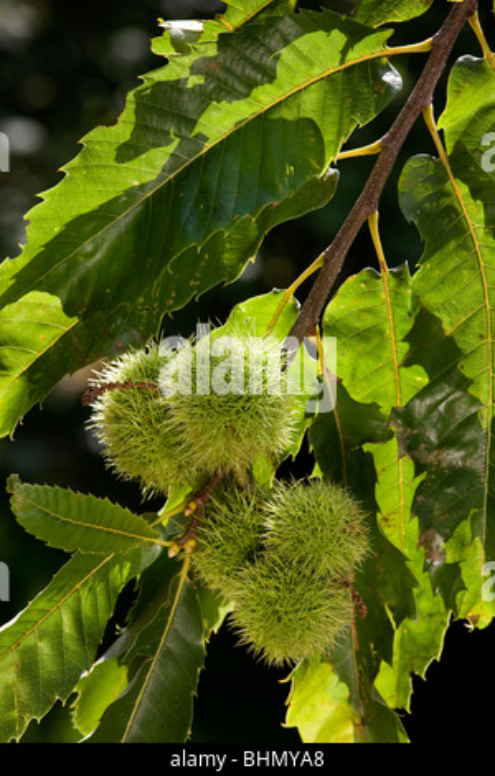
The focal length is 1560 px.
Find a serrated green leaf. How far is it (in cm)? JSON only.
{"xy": [396, 479], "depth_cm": 59.9}
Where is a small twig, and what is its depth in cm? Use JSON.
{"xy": [197, 514], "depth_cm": 54.8}
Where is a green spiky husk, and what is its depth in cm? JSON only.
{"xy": [137, 423], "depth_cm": 55.4}
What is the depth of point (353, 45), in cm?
56.3
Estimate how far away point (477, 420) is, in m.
0.589
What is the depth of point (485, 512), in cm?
58.6
